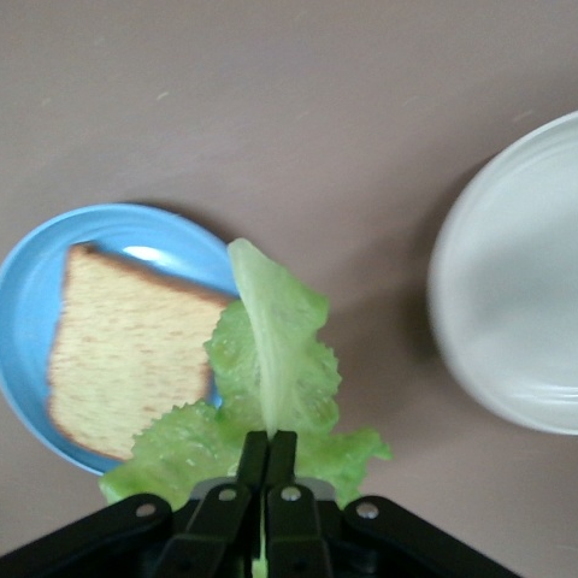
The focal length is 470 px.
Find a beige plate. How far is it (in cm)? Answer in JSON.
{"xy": [573, 264], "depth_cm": 30.0}
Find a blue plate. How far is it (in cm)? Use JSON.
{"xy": [18, 314], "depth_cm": 32.6}
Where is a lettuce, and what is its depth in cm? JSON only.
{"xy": [278, 361], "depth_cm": 16.4}
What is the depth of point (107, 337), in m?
0.304
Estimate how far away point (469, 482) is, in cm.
35.8
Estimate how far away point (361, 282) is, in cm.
31.9
